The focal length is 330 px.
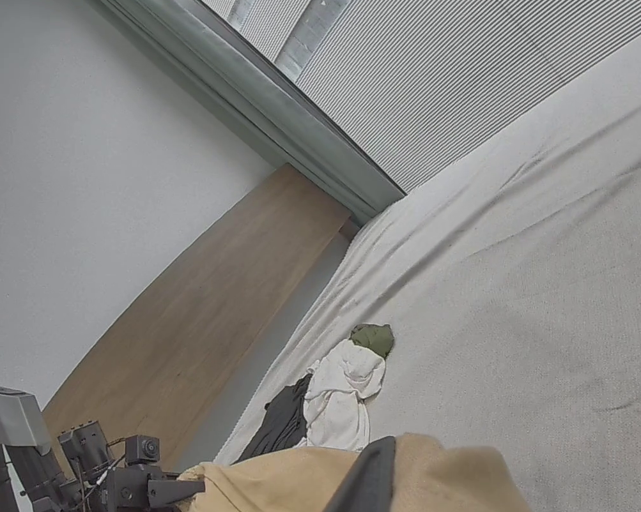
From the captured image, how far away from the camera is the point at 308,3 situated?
1.15 metres

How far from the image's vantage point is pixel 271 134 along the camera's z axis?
1.43 metres

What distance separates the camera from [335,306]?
96.7 cm

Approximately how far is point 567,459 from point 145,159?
153.4cm

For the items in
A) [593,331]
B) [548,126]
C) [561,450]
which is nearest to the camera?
[561,450]

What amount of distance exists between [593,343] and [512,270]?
0.19 metres

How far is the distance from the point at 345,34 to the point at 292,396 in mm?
1255

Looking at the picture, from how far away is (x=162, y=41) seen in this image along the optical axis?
1.34 meters

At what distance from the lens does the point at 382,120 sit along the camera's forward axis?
1.29 m

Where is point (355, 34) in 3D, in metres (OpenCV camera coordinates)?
(0.100, -0.847, 1.133)

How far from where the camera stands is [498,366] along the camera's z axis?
0.31 m

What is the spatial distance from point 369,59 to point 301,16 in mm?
347

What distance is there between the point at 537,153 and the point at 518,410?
0.55m

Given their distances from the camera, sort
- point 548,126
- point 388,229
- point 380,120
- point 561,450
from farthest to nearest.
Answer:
point 380,120 > point 388,229 > point 548,126 > point 561,450

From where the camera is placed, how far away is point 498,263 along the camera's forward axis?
17.14 inches

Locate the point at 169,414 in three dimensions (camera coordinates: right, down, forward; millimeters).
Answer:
(-465, 454, 907)

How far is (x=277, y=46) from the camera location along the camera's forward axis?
1342mm

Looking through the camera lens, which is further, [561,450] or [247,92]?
[247,92]

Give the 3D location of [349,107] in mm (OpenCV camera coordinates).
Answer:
(104, -630, 1342)

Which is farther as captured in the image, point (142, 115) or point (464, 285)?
point (142, 115)

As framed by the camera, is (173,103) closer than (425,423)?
No

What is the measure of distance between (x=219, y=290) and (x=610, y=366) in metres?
1.12

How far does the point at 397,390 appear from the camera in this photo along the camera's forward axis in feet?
1.44
